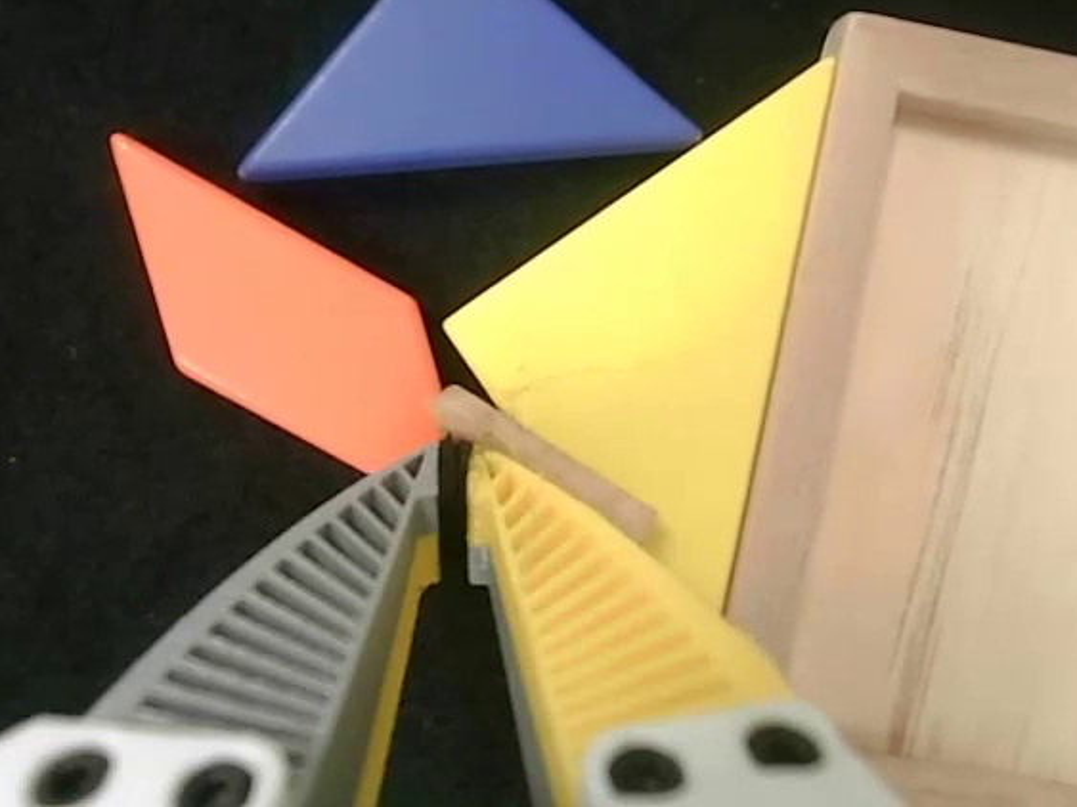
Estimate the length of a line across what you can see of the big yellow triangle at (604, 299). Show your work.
True size ≈ 4.5 cm
Opposite edges: (504, 279), (778, 335)
Size in the image = √((778 − 504)² + (335 − 279)²) = 280 px
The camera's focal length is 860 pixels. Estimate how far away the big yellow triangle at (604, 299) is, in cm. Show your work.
Distance = focal length × true size / size in the image = 860 × 4.5 / 280 = 13.8 cm
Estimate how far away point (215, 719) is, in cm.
7.8
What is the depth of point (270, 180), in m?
0.128
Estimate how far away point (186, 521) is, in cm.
13.5
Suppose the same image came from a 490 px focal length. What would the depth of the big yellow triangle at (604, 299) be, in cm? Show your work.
Distance = focal length × true size / size in the image = 490 × 4.5 / 280 = 7.9 cm
